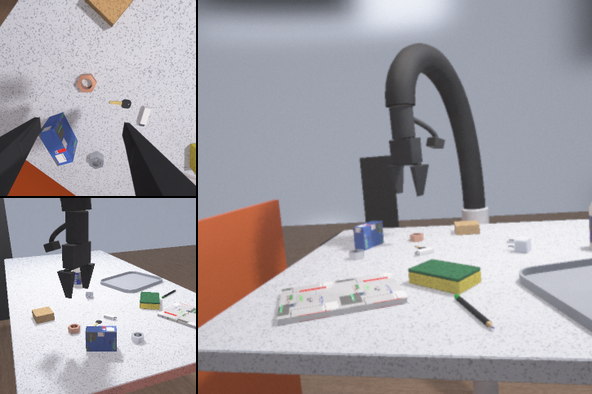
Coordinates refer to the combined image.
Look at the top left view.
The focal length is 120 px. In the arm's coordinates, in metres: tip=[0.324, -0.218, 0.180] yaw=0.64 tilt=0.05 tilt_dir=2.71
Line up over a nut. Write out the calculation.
Nut: at (85, 88)
Spot straight below the gripper: (89, 92)
Error right in the image ≈ -0.008 m
Error up in the image ≈ 0.005 m
Image right, in the arm's axes = (cos(yaw), sin(yaw)) = (cos(0.64), sin(0.64)) = (0.802, 0.597)
Image up, in the arm's axes = (-sin(yaw), cos(yaw)) = (-0.597, 0.802)
Move = error right · image right + error up · image up = -0.008 · (0.802, 0.597) + 0.005 · (-0.597, 0.802) = (-0.009, -0.001) m
Target = tip + move = (0.324, -0.218) + (-0.009, -0.001) = (0.315, -0.219) m
Distance to move = √((-0.009)² + (-0.001)²) = 0.009 m
Lined up to begin with (within 0.02 m)? 0.009 < 0.02, so yes
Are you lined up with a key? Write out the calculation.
Key: at (122, 103)
Spot straight below the gripper: (89, 92)
Error right in the image ≈ 0.068 m
Error up in the image ≈ -0.024 m
Image right, in the arm's axes = (cos(yaw), sin(yaw)) = (cos(0.64), sin(0.64)) = (0.802, 0.597)
Image up, in the arm's axes = (-sin(yaw), cos(yaw)) = (-0.597, 0.802)
Move = error right · image right + error up · image up = 0.068 · (0.802, 0.597) + (-0.024) · (-0.597, 0.802) = (0.069, 0.021) m
Target = tip + move = (0.324, -0.218) + (0.069, 0.021) = (0.393, -0.197) m
Distance to move = √(0.069² + 0.021²) = 0.072 m
Lined up (within 0.02 m)? 0.072 ≥ 0.02, so no
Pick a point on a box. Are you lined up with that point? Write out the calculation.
Box: at (59, 139)
Spot straight below the gripper: (89, 92)
Error right in the image ≈ -0.046 m
Error up in the image ≈ -0.077 m
Image right, in the arm's axes = (cos(yaw), sin(yaw)) = (cos(0.64), sin(0.64)) = (0.802, 0.597)
Image up, in the arm's axes = (-sin(yaw), cos(yaw)) = (-0.597, 0.802)
Move = error right · image right + error up · image up = -0.046 · (0.802, 0.597) + (-0.077) · (-0.597, 0.802) = (0.009, -0.089) m
Target = tip + move = (0.324, -0.218) + (0.009, -0.089) = (0.333, -0.307) m
Distance to move = √(0.009² + (-0.089)²) = 0.089 m
Lined up (within 0.02 m)? 0.089 ≥ 0.02, so no
